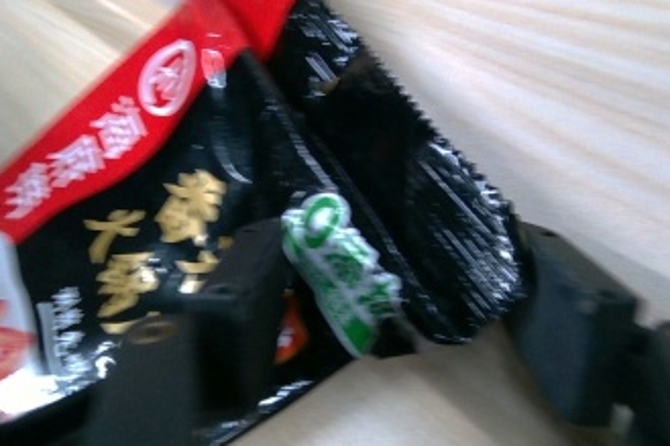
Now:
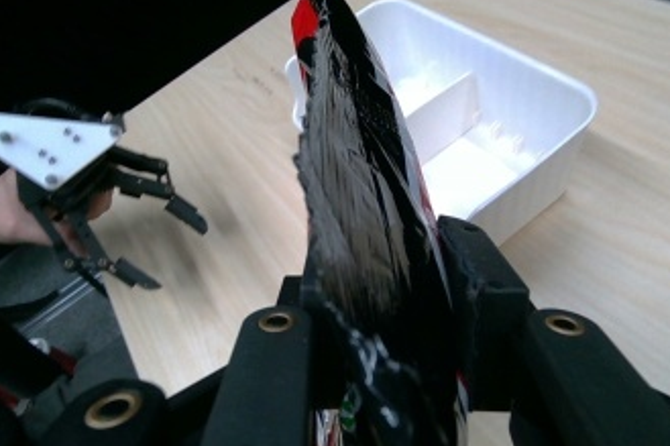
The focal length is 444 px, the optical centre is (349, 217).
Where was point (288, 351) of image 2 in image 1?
on the gripper
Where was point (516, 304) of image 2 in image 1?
on the gripper
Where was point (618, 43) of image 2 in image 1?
out of view
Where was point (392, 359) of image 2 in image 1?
moved
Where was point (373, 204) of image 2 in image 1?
moved
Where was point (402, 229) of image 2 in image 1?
moved
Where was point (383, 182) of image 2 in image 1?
moved
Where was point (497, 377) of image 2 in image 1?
on the gripper
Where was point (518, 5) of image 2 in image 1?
out of view
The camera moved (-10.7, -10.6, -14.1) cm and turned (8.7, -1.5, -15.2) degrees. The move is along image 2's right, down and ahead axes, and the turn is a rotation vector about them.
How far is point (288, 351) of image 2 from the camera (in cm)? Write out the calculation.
Match in image 1: it moves with the camera, so can't triangulate
Depth by eye ≈ 6.3 cm
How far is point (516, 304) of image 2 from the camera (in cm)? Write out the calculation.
Match in image 1: it moves with the camera, so can't triangulate
Depth by eye ≈ 7.1 cm
